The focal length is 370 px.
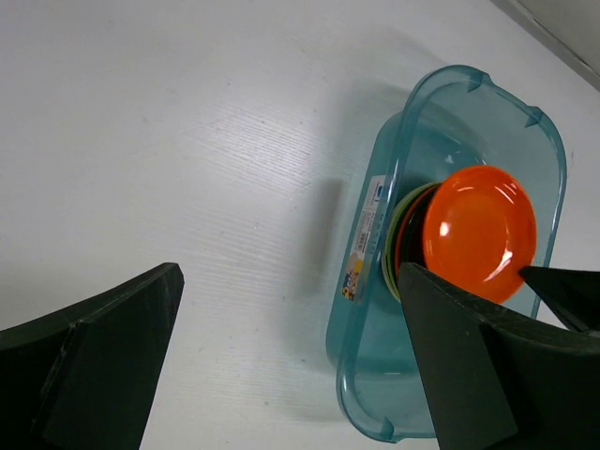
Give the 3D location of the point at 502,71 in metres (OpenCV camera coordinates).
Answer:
(0.262, -0.208, 0.477)

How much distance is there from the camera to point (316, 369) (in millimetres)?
395

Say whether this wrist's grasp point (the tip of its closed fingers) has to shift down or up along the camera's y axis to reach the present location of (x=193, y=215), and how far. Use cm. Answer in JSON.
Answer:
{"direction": "up", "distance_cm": 3.0}

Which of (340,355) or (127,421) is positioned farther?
(340,355)

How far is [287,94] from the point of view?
1.157 ft

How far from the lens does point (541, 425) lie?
2.59 inches

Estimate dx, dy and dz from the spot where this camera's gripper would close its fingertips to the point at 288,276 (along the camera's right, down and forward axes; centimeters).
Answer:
(-0.9, 3.0, 22.1)

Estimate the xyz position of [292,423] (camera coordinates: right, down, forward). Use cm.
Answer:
(-1.1, 20.6, 38.9)

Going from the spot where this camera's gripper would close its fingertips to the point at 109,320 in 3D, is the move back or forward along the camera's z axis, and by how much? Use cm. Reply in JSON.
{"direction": "back", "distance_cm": 5.4}

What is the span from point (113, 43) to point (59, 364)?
0.291 meters

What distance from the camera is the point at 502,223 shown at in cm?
39.7

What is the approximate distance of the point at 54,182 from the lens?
278 mm

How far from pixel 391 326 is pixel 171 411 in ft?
0.828

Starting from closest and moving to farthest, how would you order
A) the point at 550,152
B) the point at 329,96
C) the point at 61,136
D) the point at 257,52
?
the point at 61,136 < the point at 257,52 < the point at 329,96 < the point at 550,152

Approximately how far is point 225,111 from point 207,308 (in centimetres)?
18.1

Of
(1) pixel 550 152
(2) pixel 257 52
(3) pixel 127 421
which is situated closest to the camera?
(3) pixel 127 421

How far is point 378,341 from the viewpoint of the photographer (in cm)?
42.8

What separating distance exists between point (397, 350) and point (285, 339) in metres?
0.152

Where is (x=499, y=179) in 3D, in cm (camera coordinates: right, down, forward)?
(20.6, -5.3, 38.1)

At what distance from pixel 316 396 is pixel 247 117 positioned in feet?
0.978

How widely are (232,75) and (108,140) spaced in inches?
4.75

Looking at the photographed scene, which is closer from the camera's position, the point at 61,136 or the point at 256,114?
the point at 61,136

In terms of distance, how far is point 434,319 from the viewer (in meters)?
0.113

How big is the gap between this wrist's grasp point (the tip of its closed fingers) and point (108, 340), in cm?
7.2

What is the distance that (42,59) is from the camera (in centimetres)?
26.8

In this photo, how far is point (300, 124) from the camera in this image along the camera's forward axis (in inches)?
14.22
